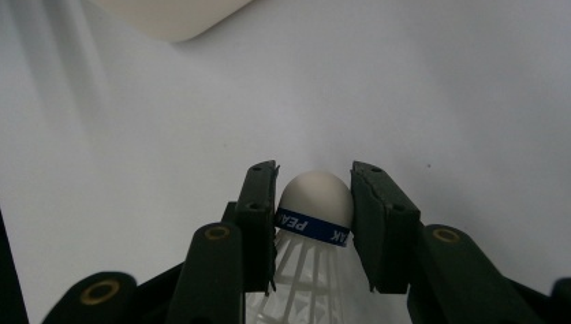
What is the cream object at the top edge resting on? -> a white surface
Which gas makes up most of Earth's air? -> nitrogen
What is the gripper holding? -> a shuttlecock
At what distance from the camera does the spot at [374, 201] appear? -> 7.6 centimetres
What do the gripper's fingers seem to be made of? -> black plastic
